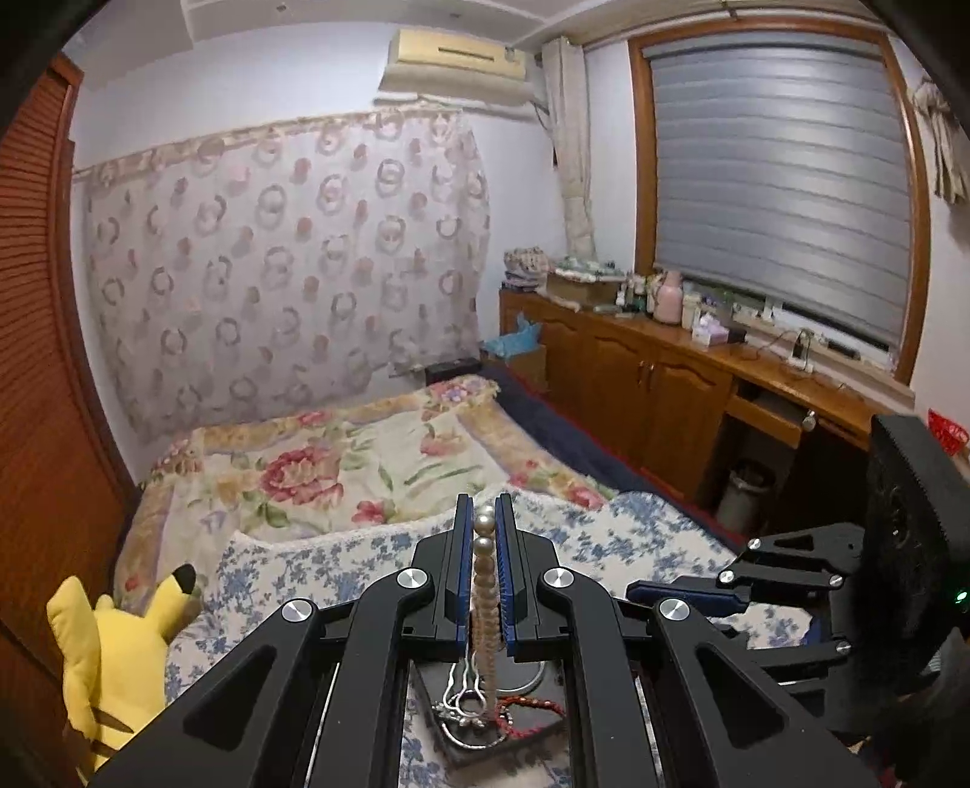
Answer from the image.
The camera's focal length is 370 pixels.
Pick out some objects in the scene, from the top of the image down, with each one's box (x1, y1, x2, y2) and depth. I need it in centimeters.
pink thermos: [653, 271, 683, 325]; 149.9 cm
cardboard box: [546, 272, 620, 308]; 168.7 cm
blue plastic bag: [483, 312, 541, 359]; 197.7 cm
tissue box: [692, 324, 729, 347]; 128.1 cm
cardboard box: [483, 344, 548, 393]; 196.9 cm
floral blanket: [114, 376, 614, 613]; 109.4 cm
trash can: [715, 459, 775, 535]; 132.9 cm
floral blanket: [166, 488, 809, 788]; 43.7 cm

